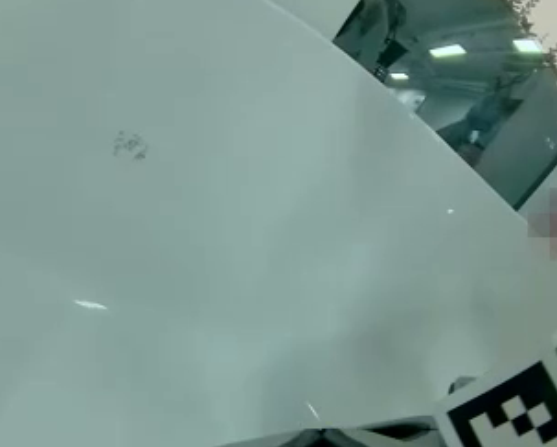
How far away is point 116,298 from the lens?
35.6 cm

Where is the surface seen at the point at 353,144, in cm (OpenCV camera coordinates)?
(8.7, -9.7, 33.2)

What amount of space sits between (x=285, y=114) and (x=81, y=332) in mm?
372

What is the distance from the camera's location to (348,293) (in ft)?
1.240

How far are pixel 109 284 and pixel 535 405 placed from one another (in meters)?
0.444

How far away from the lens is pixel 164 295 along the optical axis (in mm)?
369

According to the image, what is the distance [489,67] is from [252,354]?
1.081 meters

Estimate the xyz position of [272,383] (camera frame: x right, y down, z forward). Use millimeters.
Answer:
(-14, 242, 379)

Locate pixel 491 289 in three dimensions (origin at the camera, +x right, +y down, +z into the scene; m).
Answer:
(0.306, 0.080, 0.323)

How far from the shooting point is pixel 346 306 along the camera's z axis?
0.382 metres

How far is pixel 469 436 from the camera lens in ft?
0.275

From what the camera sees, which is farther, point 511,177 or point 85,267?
point 511,177

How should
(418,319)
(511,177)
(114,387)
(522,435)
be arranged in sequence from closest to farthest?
1. (522,435)
2. (114,387)
3. (418,319)
4. (511,177)

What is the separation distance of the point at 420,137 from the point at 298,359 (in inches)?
14.17

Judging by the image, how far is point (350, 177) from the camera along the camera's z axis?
1.123 ft

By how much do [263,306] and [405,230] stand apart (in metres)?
0.223

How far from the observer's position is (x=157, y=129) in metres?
0.324

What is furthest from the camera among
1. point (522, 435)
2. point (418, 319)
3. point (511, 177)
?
point (511, 177)

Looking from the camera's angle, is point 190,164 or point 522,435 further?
point 190,164

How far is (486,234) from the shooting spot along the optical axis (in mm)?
325

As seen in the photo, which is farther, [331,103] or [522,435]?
[331,103]

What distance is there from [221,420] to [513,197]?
1.086 metres

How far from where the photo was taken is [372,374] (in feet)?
1.224
